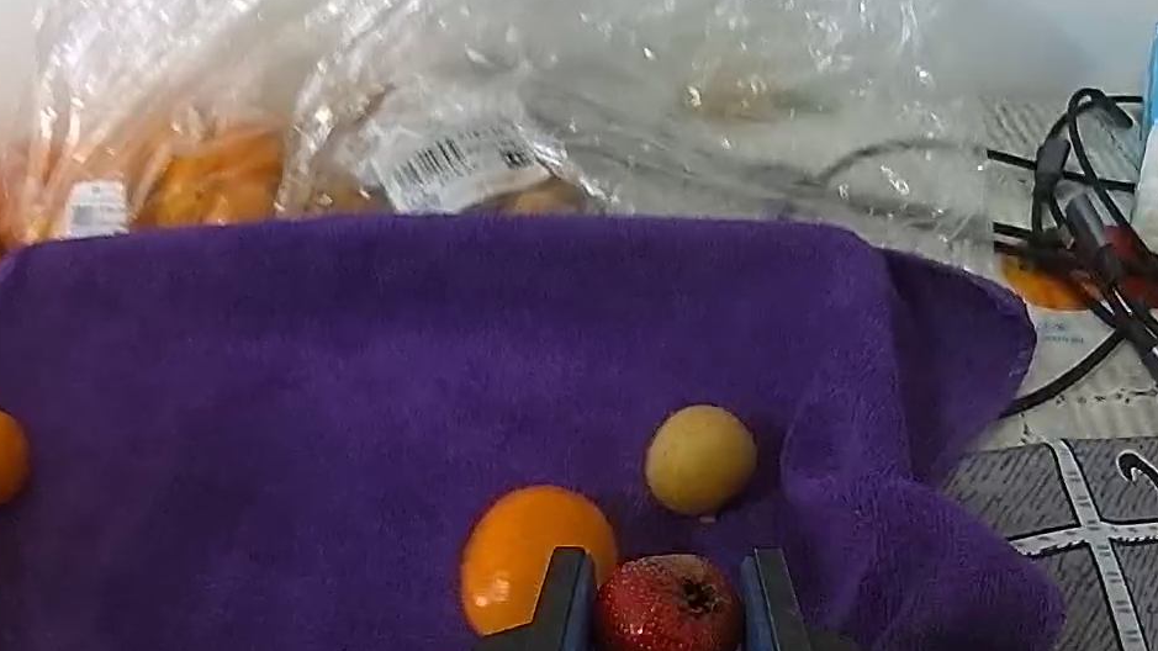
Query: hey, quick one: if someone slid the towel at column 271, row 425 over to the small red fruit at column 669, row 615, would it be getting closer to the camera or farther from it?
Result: closer
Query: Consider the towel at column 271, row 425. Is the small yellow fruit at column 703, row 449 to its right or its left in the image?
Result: right
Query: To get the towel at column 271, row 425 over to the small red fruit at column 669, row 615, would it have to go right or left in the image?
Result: right
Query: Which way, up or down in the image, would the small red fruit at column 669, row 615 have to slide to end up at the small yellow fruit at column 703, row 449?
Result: up
